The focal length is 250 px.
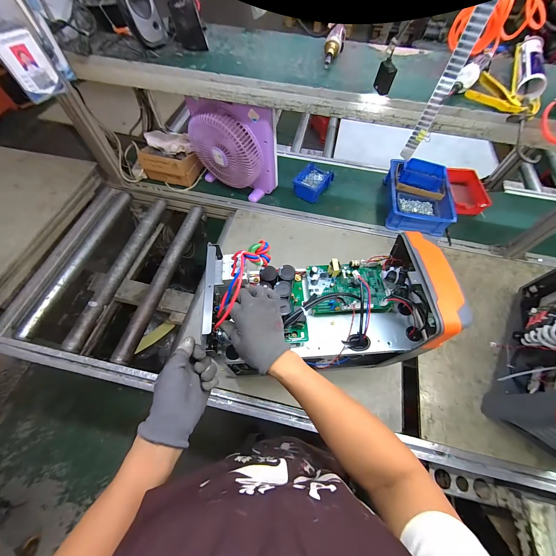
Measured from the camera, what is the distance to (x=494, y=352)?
68.2cm

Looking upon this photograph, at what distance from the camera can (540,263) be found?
843 mm

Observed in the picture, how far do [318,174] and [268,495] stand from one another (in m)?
1.002

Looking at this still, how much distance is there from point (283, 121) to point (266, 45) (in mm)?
859

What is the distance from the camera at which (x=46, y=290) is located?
0.790m

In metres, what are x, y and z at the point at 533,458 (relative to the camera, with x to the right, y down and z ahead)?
(0.602, 0.424, 0.574)

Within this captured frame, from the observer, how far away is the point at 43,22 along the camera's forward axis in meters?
0.502

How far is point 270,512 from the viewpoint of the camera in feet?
0.643

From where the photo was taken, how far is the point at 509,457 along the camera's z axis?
581 millimetres

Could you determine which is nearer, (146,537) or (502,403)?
(146,537)

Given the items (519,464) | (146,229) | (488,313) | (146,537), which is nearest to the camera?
(146,537)

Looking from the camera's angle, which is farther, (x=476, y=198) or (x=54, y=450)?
(x=54, y=450)

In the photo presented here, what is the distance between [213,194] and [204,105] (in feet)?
0.965

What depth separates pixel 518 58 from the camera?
61.7cm

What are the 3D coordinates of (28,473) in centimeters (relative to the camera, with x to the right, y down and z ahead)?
(-117.0, 91.6, 118.0)

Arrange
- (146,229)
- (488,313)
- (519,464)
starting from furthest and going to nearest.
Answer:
(146,229) > (488,313) > (519,464)

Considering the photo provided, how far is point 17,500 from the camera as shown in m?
1.145

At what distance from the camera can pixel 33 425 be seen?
128.4 centimetres

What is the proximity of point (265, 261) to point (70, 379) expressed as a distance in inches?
60.47

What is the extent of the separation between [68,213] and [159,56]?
0.598 metres

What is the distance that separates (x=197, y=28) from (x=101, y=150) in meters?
0.515

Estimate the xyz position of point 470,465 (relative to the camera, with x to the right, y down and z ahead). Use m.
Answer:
(0.455, 0.444, 0.578)

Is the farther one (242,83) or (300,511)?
(242,83)
